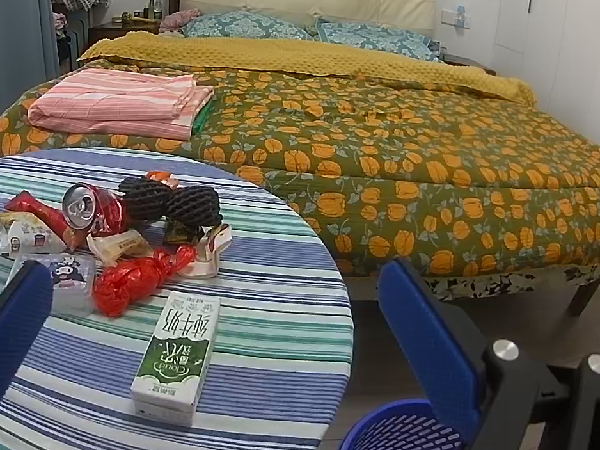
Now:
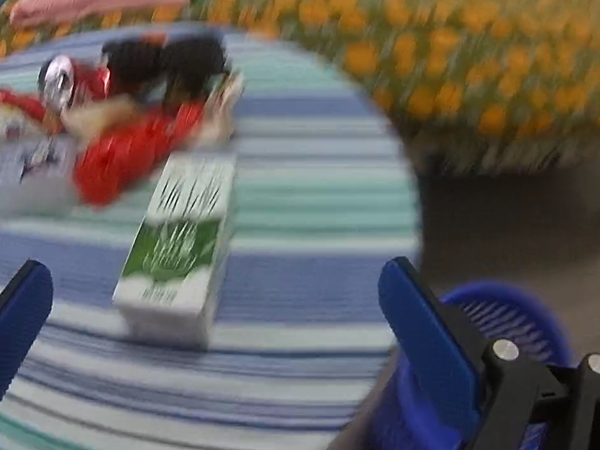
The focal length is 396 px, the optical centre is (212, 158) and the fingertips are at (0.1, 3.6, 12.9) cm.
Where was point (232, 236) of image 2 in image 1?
[213, 351]
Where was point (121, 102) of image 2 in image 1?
[133, 236]
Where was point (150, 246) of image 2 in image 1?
[157, 356]
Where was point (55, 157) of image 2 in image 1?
[79, 273]
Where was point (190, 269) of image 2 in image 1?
[185, 375]
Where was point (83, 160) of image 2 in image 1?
[102, 280]
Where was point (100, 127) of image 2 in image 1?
[116, 257]
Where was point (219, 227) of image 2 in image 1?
[207, 348]
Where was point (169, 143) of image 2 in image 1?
[169, 274]
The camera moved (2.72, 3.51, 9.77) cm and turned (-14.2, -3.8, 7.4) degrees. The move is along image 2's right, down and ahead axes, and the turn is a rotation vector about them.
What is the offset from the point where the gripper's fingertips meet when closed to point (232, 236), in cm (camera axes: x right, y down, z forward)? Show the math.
In image 1: (213, 351)
Lens distortion: too large to triangulate
Depth ≈ 26.4 cm
Right of the camera = (x - centre x) × depth / focal length = (232 - 212) × 26.4 / 396 = 1.3 cm
Down from the camera = (y - centre y) × depth / focal length = (236 - 158) × 26.4 / 396 = 5.2 cm
Offset = (right, down, depth) - fingertips = (1.3, 5.2, 26.4) - (0.1, 3.6, 12.9) = (1.2, 1.6, 13.5) cm
Between the fingers? no
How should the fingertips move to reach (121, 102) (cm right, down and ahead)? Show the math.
In image 1: (133, 236)
Lens distortion: small
Without the rotation = (133, 236) rotated by (14.2, 3.8, -7.4) degrees = (165, 144)
Parallax in x = 165 - 121 = 44 px
Pixels from centre = 165 - 212 = -47 px
Depth = (focal length × move right - pixels from centre × move ahead) / parallax = (396 × 2.72 - (-47) × 9.77) / 44 = (1077.12 - (-459.19)) / 44 = 1536.31 / 44 = 34.9 cm
Right of the camera ≈ -8.2 cm
Down from the camera ≈ -5.1 cm
Offset = (right, down, depth) - fingertips = (-8.2, -5.1, 34.9) - (0.1, 3.6, 12.9) = (-8.3, -8.7, 22.0) cm
Between the fingers? no
